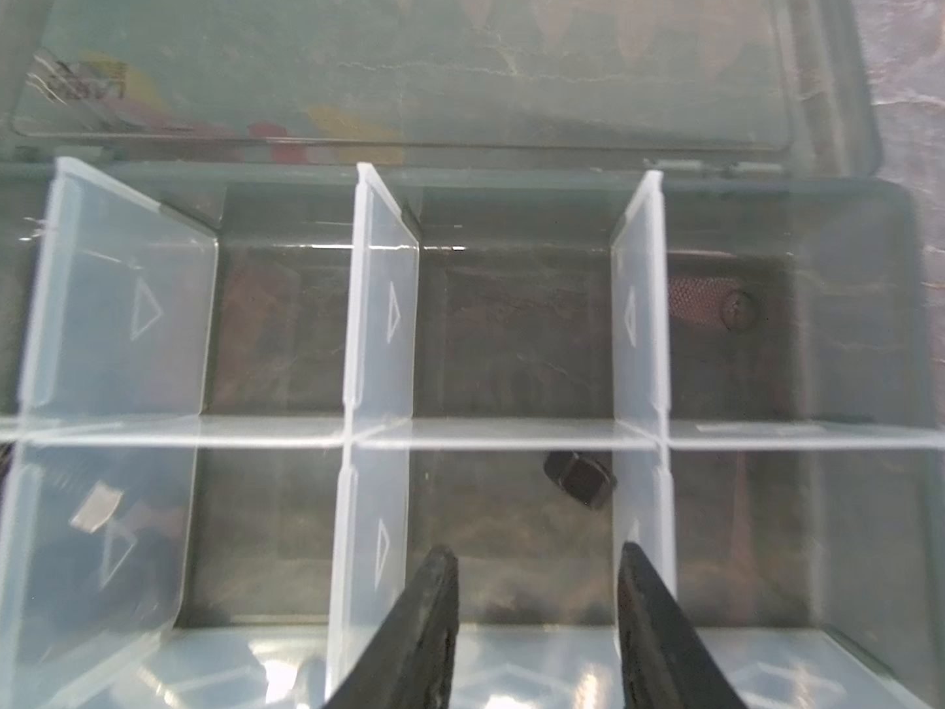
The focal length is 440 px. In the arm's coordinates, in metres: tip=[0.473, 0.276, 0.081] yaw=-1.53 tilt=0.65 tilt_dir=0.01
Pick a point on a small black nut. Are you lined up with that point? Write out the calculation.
Small black nut: at (580, 478)
Going straight down, the gripper lands at: (529, 516)
Error right in the picture ≈ 0.018 m
Error up in the picture ≈ 0.012 m
Picture right, in the arm's axes = (cos(yaw), sin(yaw)) = (cos(-1.53), sin(-1.53)) = (0.041, -0.999)
Picture up, in the arm's axes = (-sin(yaw), cos(yaw)) = (0.999, 0.041)
Move = error right · picture right + error up · picture up = 0.018 · (0.041, -0.999) + 0.012 · (0.999, 0.041) = (0.013, -0.017) m
Goal = tip + move = (0.473, 0.276) + (0.013, -0.017) = (0.486, 0.259) m
Length of the move = √(0.013² + (-0.017)²) = 0.021 m
Lined up (within 0.02 m)? 0.021 ≥ 0.02, so no
